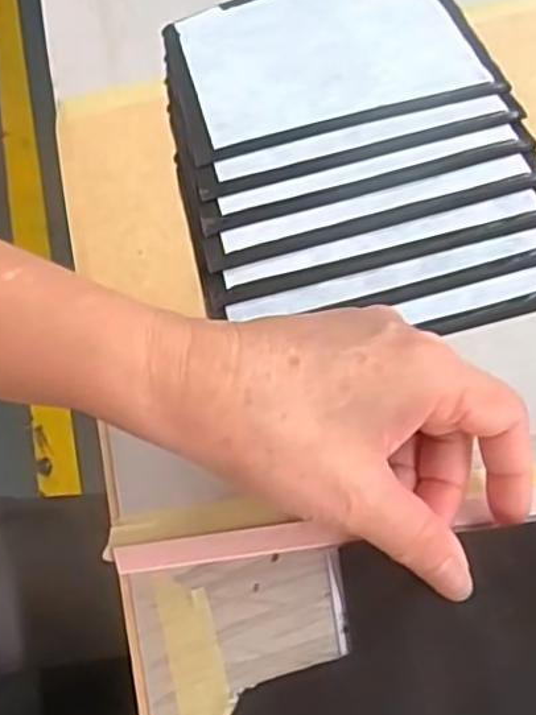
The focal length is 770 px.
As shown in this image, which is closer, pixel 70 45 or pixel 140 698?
pixel 140 698

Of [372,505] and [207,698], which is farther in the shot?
[207,698]

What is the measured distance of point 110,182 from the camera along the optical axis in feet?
1.300

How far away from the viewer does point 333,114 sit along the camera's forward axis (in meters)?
0.389

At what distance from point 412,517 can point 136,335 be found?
0.109 meters

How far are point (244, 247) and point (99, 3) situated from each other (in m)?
0.524

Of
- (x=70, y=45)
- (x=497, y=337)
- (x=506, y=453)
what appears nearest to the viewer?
(x=506, y=453)

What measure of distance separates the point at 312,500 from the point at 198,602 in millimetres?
80

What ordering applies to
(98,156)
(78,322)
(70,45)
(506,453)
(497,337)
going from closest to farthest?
(78,322) < (506,453) < (497,337) < (98,156) < (70,45)

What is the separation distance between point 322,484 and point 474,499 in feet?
0.287

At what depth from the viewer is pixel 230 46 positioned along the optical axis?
43.0 centimetres

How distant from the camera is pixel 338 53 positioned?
414mm

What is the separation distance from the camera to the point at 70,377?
236 millimetres

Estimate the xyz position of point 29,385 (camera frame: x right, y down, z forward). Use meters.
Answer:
(-0.074, 0.008, 0.242)

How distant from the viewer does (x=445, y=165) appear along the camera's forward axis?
370 mm

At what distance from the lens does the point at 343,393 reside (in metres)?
0.238

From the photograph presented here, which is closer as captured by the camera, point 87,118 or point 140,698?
point 140,698

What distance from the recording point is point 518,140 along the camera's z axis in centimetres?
37.2

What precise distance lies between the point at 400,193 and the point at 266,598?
19.5 centimetres

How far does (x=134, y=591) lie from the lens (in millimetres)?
295

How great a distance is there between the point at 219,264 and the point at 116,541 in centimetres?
13.1

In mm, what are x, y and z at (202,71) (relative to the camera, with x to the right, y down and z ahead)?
(-37, -162, 420)

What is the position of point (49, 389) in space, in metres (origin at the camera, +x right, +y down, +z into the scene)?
(-0.068, 0.010, 0.241)
